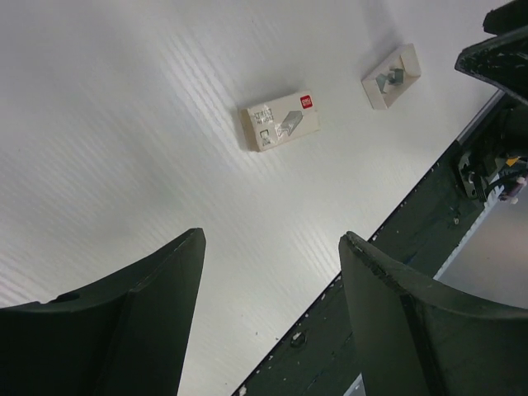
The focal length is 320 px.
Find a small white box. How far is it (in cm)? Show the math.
Position in the image: (281, 120)
Edge pixels: (274, 99), (287, 141)
Apparent size = √((287 − 274)² + (141 − 99)²) = 44 px
Actual size ≈ 2.9 cm
Depth = focal length × actual size ÷ apparent size = 320 × 2.9 ÷ 44 = 21.1 cm
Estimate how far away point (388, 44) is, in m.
0.276
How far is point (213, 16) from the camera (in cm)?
19.9
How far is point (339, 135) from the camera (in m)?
0.270
